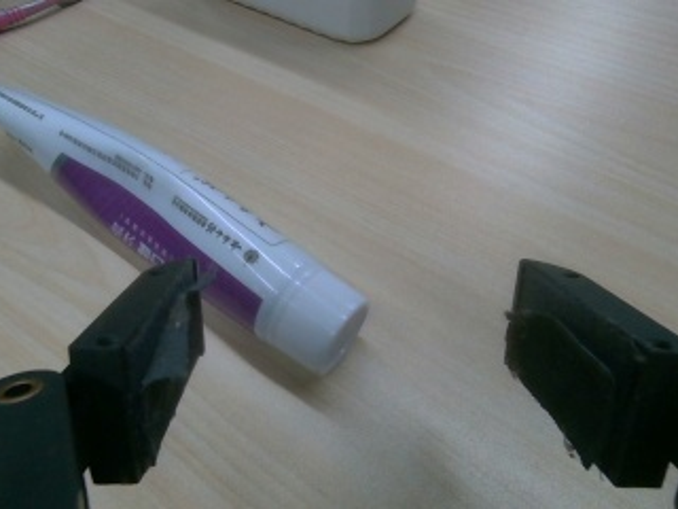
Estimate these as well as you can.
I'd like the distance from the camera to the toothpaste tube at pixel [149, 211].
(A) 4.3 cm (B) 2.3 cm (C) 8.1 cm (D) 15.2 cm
D
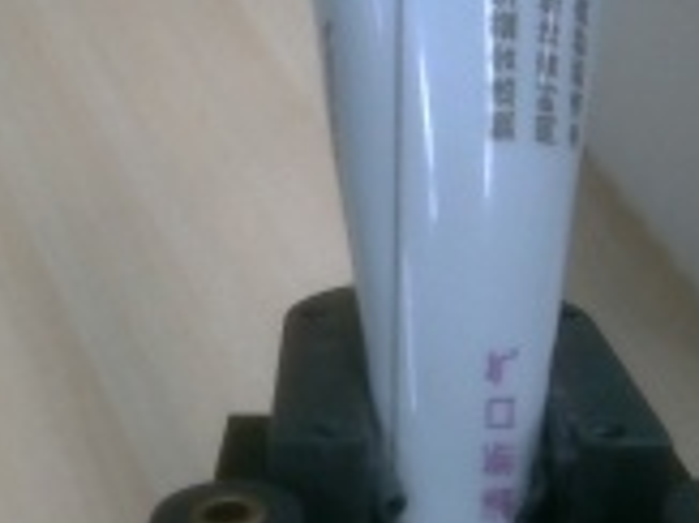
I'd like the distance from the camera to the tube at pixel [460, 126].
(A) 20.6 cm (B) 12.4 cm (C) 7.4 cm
C
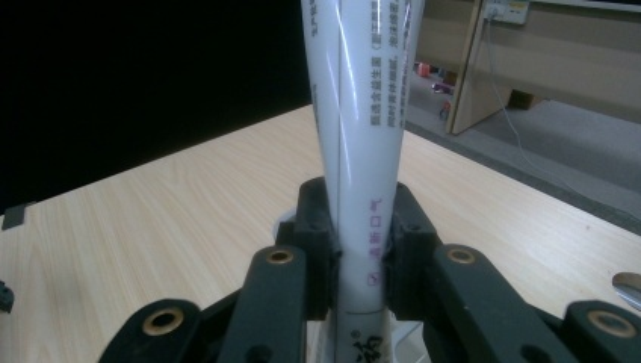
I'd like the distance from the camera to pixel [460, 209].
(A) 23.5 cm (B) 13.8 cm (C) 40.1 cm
C
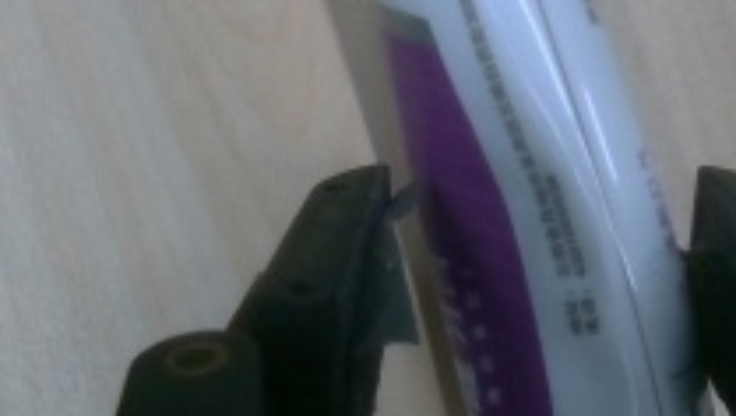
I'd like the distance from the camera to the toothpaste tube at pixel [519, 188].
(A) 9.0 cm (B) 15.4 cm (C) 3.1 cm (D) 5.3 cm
A
